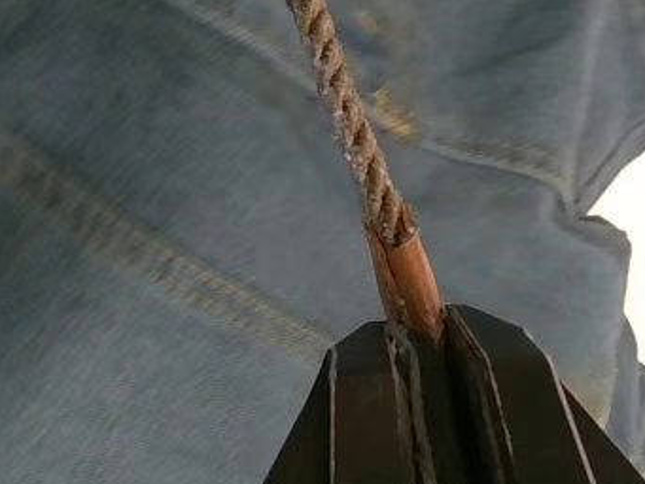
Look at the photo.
Query: Checking: how far is the surface at (33, 407) from my camera right now? Roughly is fine. Tell me briefly.
Result: It's about 16 cm away.
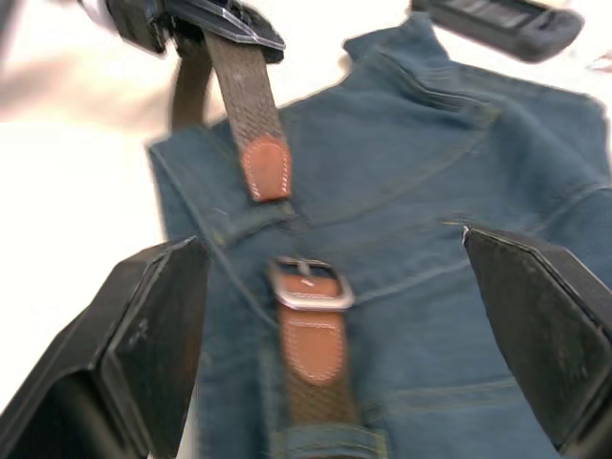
Query: Checking: how far is the surface at (238, 185) from my camera right now? Roughly is fine. Tell me briefly.
Result: It's about 25 cm away.
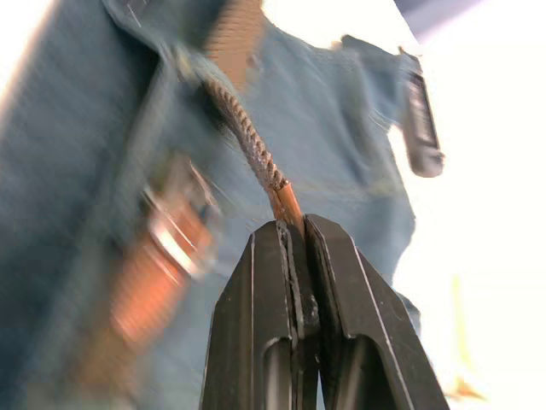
Query: Checking: how far is the surface at (304, 326) from my camera right now? Roughly is fine. Tell me briefly.
Result: It's about 6 cm away.
